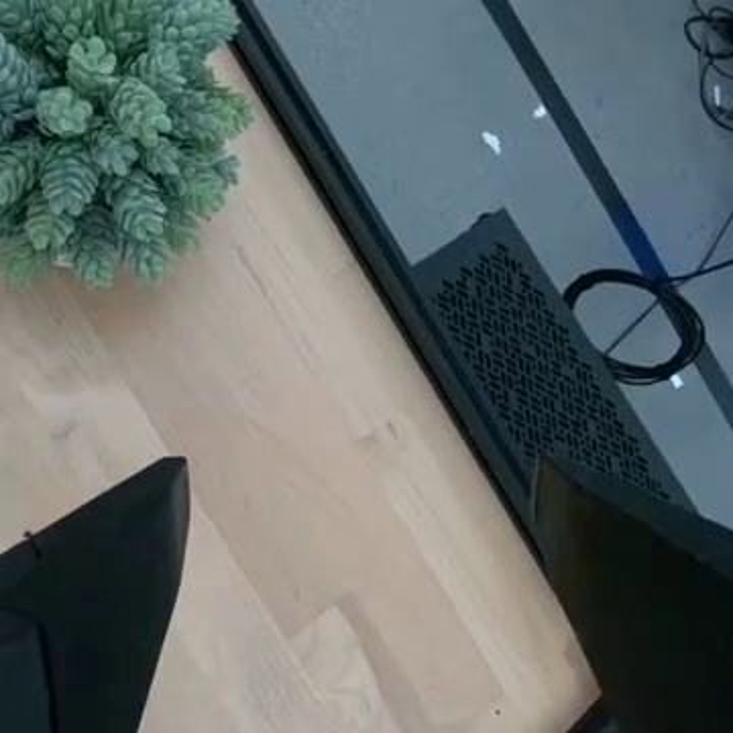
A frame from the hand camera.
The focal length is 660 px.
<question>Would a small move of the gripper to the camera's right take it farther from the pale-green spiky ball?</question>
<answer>Yes.</answer>
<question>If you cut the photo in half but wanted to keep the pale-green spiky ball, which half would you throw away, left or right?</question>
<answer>Right.</answer>
